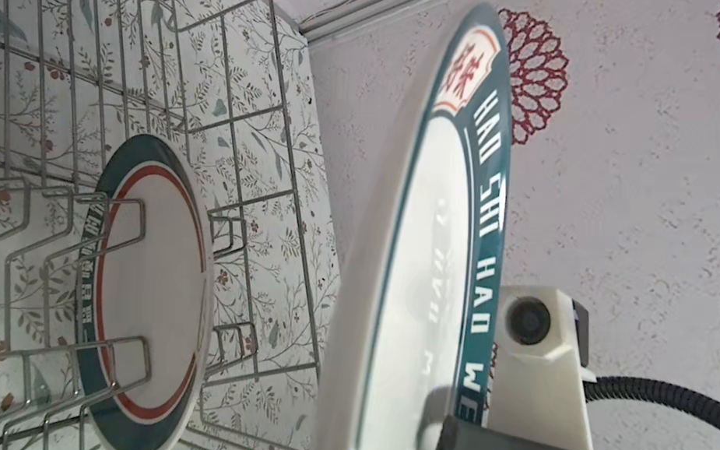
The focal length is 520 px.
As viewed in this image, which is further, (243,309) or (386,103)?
(386,103)

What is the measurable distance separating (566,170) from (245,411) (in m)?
0.525

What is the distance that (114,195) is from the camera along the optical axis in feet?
1.124

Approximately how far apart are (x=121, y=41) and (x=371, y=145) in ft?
1.608

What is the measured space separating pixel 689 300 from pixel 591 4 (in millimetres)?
394

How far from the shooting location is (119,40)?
44.8cm

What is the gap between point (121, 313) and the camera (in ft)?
1.107

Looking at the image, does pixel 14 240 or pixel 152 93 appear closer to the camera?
pixel 14 240

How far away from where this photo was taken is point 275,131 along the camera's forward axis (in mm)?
702

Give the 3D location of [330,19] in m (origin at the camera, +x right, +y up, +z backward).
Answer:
(-0.057, 0.338, -0.892)

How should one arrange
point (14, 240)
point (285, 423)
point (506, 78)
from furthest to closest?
point (285, 423)
point (14, 240)
point (506, 78)

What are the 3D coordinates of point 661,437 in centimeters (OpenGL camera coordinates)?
(36.7, -24.2, -70.0)

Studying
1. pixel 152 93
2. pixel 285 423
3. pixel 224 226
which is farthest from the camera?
pixel 285 423

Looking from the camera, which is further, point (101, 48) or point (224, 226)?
point (224, 226)

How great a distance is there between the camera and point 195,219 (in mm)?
279

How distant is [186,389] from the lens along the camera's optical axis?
0.270m

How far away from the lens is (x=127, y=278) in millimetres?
336

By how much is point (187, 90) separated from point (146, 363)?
31.1cm

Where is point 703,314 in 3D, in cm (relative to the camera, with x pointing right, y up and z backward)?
(41.2, -9.9, -68.4)

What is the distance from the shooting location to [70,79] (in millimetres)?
387

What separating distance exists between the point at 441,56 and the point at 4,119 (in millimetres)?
342

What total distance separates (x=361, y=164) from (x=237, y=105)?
0.304 m

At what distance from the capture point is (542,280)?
76.2cm
